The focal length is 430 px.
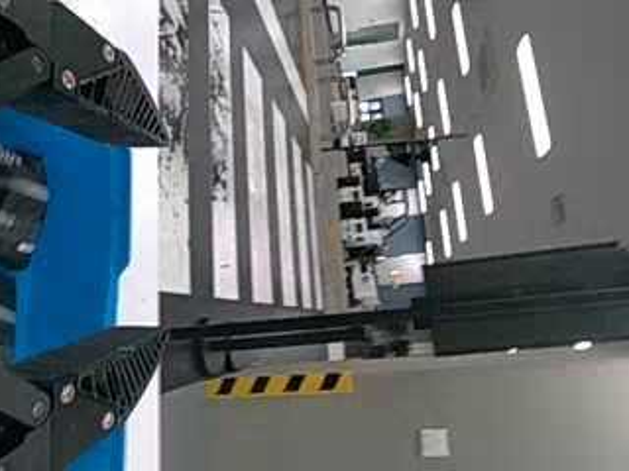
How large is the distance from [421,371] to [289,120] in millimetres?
4040

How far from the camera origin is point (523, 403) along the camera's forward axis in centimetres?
203.6

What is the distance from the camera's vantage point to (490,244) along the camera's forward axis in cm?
658.8

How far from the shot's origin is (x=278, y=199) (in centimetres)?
435.0

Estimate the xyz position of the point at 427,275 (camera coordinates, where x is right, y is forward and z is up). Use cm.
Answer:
(42.2, 159.7, -15.0)

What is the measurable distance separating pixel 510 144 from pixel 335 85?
3.733m

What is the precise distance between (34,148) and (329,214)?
7.443m

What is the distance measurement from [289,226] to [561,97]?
2.912 m

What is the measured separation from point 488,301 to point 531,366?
88.6 cm

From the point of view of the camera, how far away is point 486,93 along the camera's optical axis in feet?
19.172

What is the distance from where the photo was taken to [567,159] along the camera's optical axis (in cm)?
382.4

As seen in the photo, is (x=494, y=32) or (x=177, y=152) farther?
(x=494, y=32)

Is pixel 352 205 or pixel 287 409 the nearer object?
pixel 287 409

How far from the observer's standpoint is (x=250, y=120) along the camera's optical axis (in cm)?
371.0

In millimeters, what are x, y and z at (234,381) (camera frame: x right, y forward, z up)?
(-434, 2327, -799)

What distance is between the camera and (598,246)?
60.84 inches

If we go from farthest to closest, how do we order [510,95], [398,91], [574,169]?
1. [398,91]
2. [510,95]
3. [574,169]

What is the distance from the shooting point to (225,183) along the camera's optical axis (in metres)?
2.942

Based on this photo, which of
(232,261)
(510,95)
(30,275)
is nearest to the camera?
(30,275)

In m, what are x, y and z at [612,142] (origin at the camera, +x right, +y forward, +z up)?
(2.178, 3.098, 0.684)

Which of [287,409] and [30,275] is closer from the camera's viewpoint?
[30,275]

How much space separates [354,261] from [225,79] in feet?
22.257

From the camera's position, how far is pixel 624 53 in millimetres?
2841
